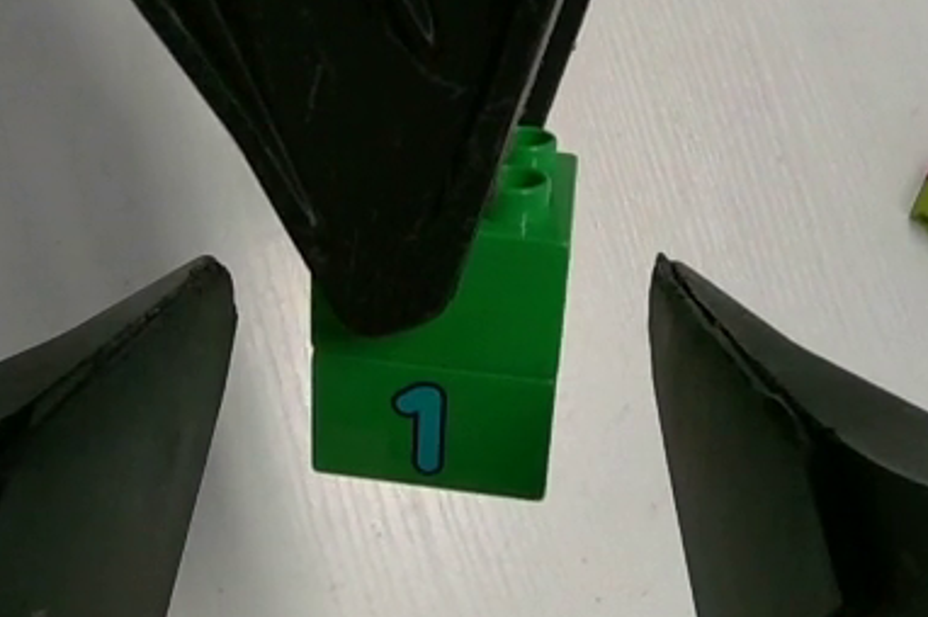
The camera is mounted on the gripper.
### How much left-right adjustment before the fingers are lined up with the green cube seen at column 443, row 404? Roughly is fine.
2mm to the right

